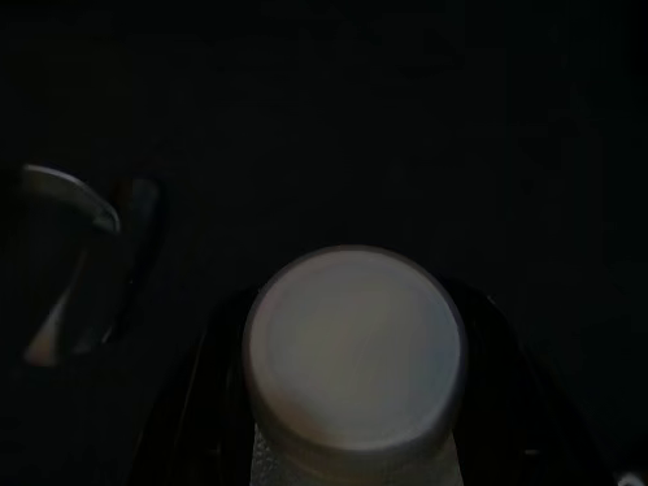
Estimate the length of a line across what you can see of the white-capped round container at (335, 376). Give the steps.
Physical span ≈ 3.1 cm
Edges: (249, 385), (464, 363)
Span in the image = √((464 − 249)² + (385 − 363)²) = 216 px
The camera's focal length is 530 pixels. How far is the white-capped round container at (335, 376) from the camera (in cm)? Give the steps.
Depth = focal length × physical span / span in the image = 530 × 3.1 / 216 = 7.6 cm
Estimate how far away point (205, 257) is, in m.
0.631
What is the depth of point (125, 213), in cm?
61.0
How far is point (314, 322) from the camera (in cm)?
7.9
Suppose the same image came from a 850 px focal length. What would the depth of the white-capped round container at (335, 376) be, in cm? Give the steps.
Depth = focal length × physical span / span in the image = 850 × 3.1 / 216 = 12.2 cm
